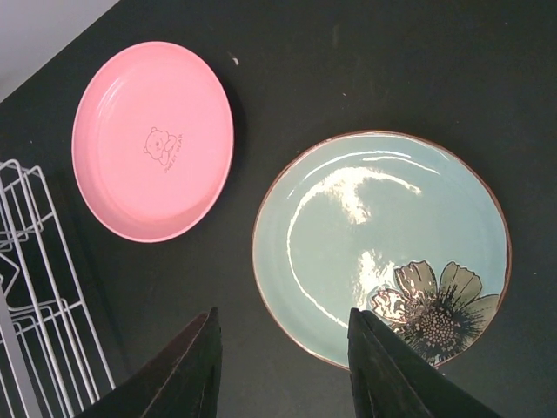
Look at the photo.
Pixel (285, 398) appears at a camera distance of 32.3 cm.
The distance of pixel (119, 296) from pixel (285, 398) is about 21.6 cm.
Of pixel (125, 330) and pixel (302, 68), the one farther from the camera is pixel (125, 330).
Measured from the camera, pixel (158, 294) is 37.1 cm away.
Looking through the camera, pixel (489, 108) is about 26.1 cm away.
Pixel (125, 330) lies at a distance from pixel (158, 294) of about 6.6 cm.
Looking through the camera, pixel (119, 296) is about 39.0 cm away.
From where the picture was taken, pixel (138, 28) is about 37.3 cm away.
